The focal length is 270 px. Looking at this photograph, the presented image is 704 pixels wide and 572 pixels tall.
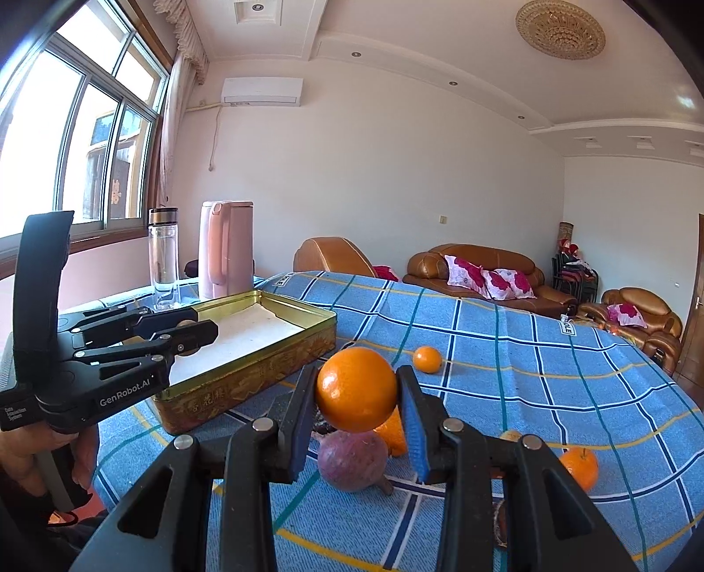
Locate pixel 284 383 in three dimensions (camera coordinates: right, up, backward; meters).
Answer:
(-0.084, -0.095, -0.304)

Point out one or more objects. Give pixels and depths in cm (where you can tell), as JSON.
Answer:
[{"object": "air conditioner", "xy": [262, 91], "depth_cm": 185.8}, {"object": "tall window", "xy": [78, 132]}]

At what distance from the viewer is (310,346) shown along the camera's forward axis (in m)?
0.347

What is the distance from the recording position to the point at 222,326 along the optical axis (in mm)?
411

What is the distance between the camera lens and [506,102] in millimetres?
2297

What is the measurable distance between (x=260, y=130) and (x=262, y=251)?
1.225m

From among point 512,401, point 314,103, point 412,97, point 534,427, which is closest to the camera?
point 534,427

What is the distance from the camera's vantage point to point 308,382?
0.338 ft

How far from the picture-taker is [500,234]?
309.3 centimetres

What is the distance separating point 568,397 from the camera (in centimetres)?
26.8

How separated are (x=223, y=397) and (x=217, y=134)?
275.4 centimetres

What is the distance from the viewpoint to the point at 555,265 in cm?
315.4

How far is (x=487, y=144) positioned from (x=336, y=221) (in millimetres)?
2252

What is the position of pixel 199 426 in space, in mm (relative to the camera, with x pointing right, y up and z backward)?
(-149, -118, -208)

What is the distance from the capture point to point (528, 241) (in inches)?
127.76

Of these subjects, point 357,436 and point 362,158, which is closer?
point 357,436

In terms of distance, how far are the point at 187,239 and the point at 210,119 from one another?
1246mm

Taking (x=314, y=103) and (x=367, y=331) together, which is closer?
(x=367, y=331)
